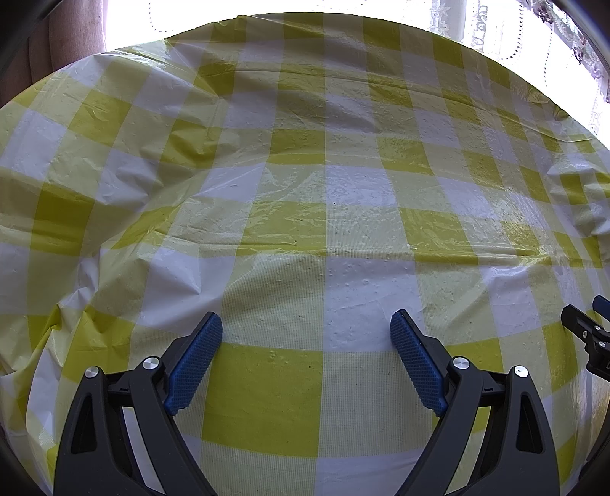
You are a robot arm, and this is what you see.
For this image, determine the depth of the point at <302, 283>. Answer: 13.4 cm
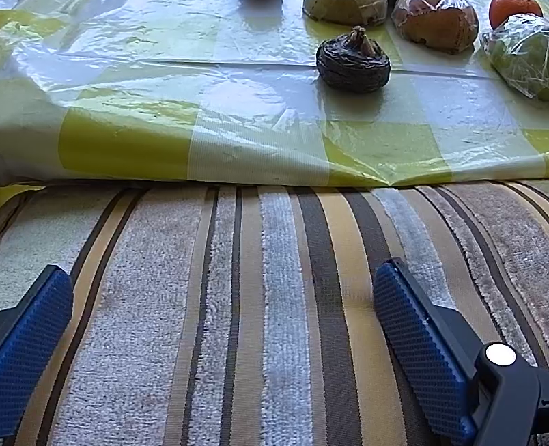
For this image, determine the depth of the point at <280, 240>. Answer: 14.3 cm
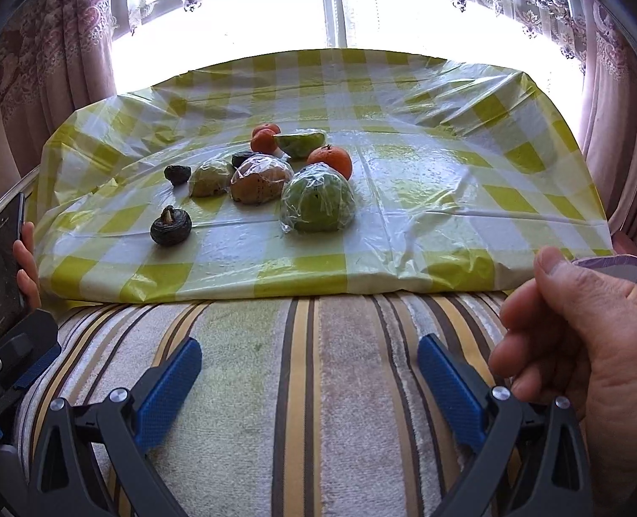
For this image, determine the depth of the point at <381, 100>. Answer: 48.6 cm
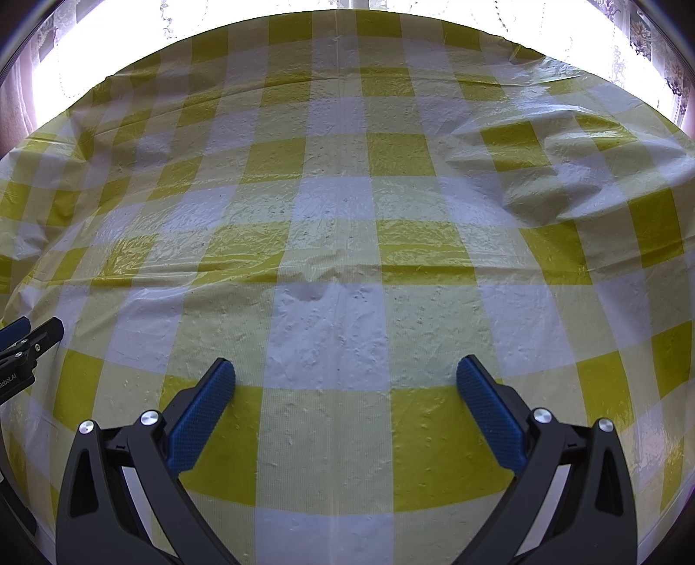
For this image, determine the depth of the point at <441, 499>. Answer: 8.1 cm
